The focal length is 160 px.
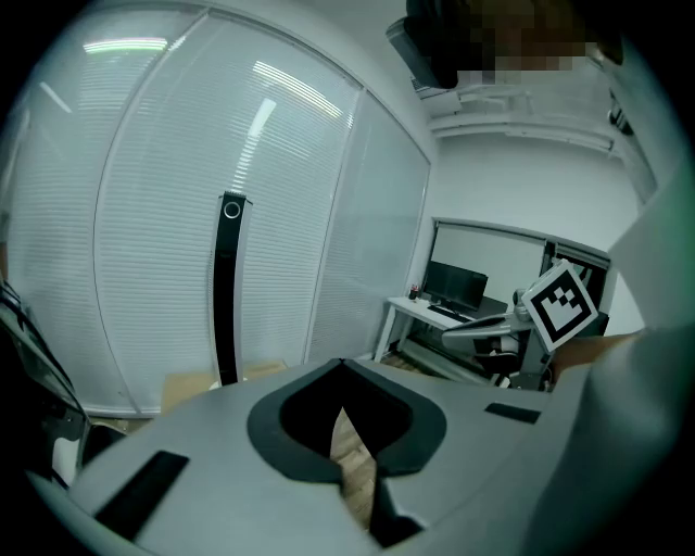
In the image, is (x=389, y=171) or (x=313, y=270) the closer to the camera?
(x=313, y=270)

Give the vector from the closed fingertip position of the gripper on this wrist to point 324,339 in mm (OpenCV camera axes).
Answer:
(-169, 404, 1071)

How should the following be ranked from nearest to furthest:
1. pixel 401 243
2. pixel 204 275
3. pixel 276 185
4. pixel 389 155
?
pixel 204 275 < pixel 276 185 < pixel 389 155 < pixel 401 243

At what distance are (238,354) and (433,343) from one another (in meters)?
2.558

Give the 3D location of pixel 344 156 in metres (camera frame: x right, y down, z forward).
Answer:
(-0.005, -0.764, 0.890)

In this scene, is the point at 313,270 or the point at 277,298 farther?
the point at 313,270

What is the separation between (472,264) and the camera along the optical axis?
163.7cm

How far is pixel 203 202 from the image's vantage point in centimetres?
51.4

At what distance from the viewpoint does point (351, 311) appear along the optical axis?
1.300 m

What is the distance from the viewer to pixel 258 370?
0.789 meters

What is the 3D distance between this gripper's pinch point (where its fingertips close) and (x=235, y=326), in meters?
0.539

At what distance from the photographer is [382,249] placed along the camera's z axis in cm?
136.1

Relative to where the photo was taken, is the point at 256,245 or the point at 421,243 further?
the point at 421,243

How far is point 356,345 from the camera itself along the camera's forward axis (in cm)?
148.4

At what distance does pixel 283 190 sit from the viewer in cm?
72.8

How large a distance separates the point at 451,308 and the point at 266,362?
69.05 inches

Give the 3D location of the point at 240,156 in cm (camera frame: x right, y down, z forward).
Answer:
(-46.1, -53.6, 54.8)

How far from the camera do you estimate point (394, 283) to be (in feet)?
5.392

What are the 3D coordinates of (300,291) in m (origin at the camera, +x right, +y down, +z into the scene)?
(-0.267, 0.077, 0.944)

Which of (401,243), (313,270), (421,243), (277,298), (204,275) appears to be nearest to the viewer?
(204,275)

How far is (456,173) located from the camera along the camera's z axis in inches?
64.63

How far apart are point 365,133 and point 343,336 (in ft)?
5.156

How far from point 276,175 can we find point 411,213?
132.0 centimetres

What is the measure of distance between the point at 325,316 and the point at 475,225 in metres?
1.974

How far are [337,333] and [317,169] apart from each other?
3.748 ft

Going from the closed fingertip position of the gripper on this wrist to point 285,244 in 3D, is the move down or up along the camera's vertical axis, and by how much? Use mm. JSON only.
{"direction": "up", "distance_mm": 229}

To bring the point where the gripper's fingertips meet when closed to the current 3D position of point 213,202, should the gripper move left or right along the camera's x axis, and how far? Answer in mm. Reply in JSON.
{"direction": "left", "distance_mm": 563}
